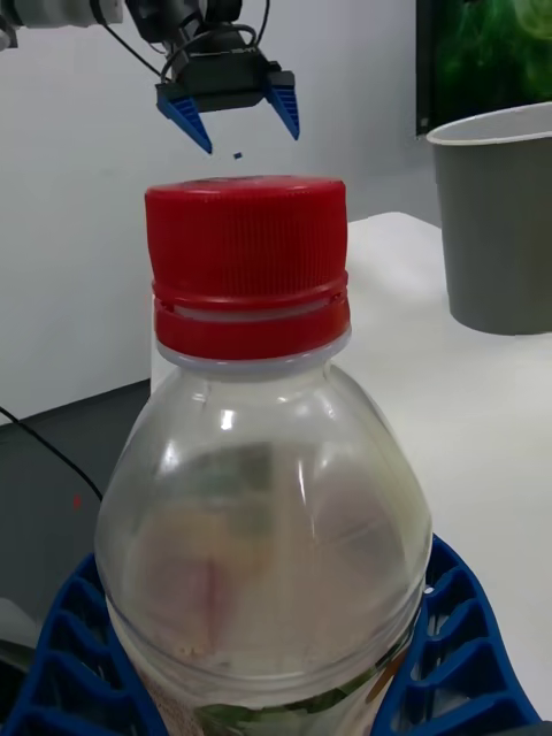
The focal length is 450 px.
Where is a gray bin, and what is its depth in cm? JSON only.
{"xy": [495, 188], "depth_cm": 46.2}
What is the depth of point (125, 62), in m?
1.491
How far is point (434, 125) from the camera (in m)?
1.503
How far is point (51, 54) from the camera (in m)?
1.428
